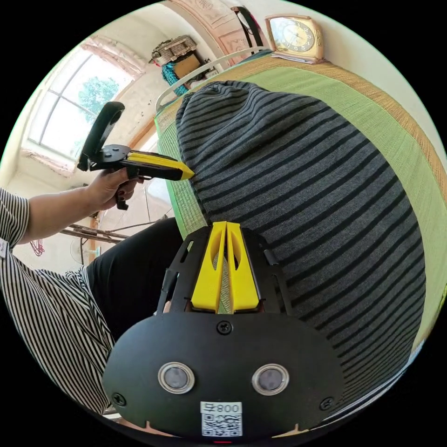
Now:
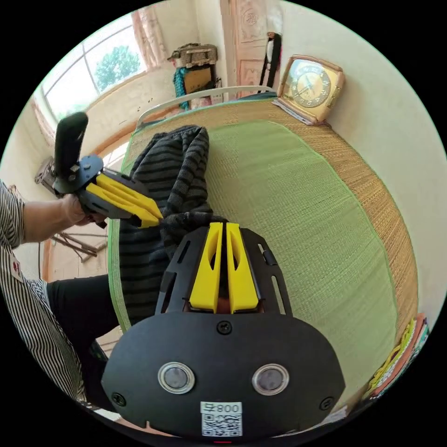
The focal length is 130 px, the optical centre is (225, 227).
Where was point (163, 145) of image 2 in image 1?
[200, 95]
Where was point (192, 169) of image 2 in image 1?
[241, 93]
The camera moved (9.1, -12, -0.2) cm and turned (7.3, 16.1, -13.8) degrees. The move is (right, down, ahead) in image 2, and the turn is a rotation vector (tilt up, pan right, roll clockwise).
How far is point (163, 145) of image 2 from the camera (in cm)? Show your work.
In image 1: (200, 95)
Lens distortion: too large to triangulate
Depth by eye: about 24.6 cm
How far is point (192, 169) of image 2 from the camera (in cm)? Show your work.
In image 1: (241, 93)
Lens distortion: too large to triangulate
Depth by eye: about 20.7 cm
